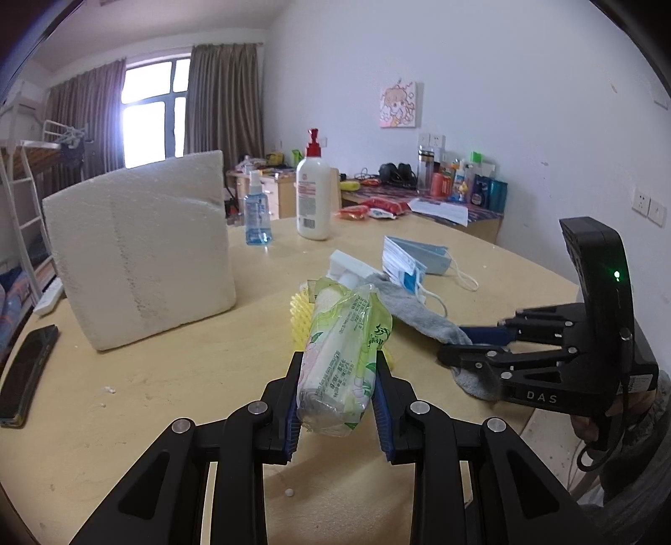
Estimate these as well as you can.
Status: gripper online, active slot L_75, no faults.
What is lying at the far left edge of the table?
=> A dark smartphone
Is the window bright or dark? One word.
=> Bright
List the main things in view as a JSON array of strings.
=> ["tissue pack", "white foam block", "phone", "white pump bottle", "clear blue bottle", "face masks", "grey cloth", "black grippers", "table", "curtains", "window", "bunk bed", "wall picture", "wall sockets"]
how far away is the green tissue pack at pixel (344,356) from the camera in this shot
Report lengths in cm. Just the number.
=> 9.9
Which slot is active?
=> L_75
